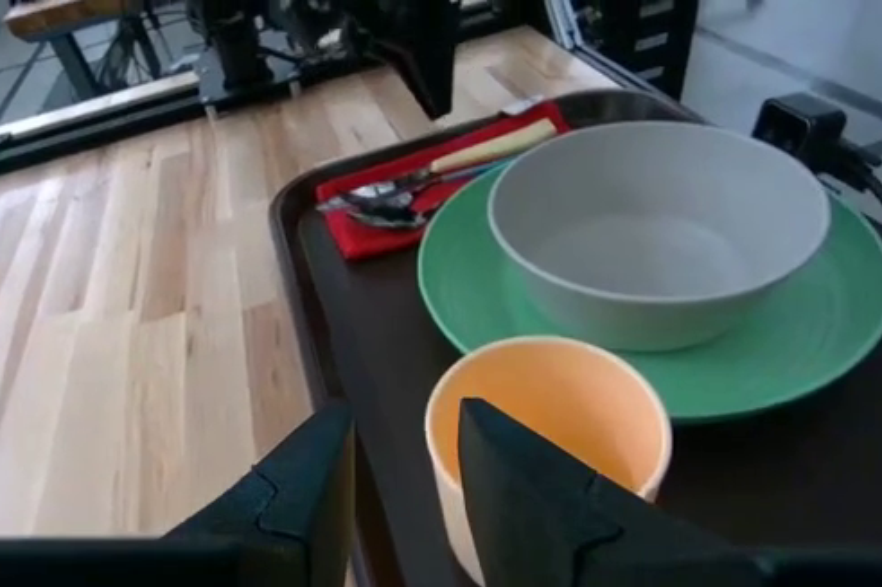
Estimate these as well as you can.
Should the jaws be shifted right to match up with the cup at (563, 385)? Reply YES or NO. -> YES
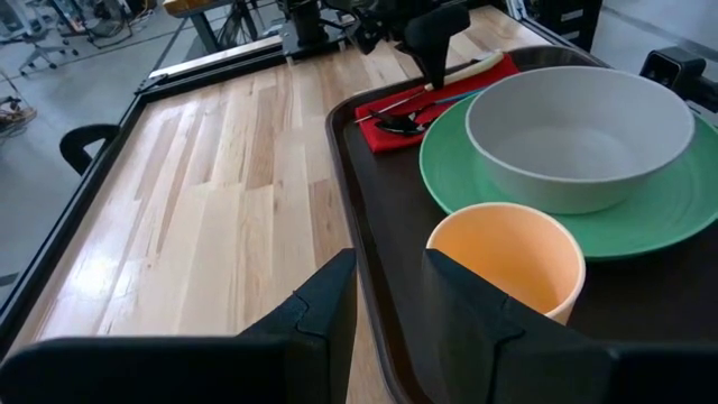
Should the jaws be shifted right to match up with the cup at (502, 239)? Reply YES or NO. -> YES
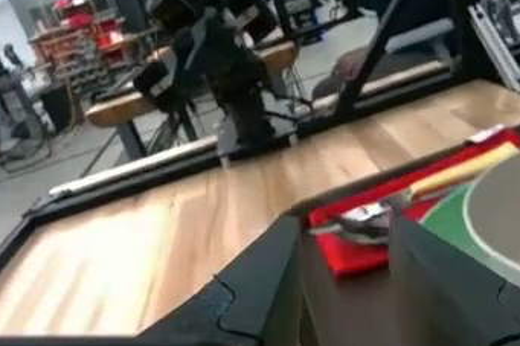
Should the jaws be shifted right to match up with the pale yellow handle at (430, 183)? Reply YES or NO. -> YES
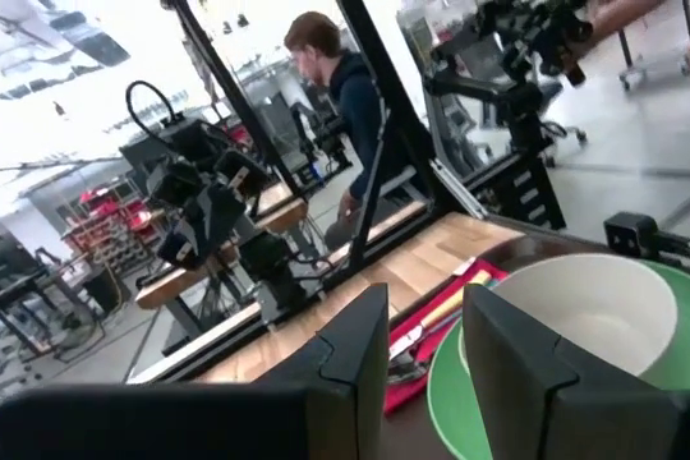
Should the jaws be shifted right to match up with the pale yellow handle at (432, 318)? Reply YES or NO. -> YES
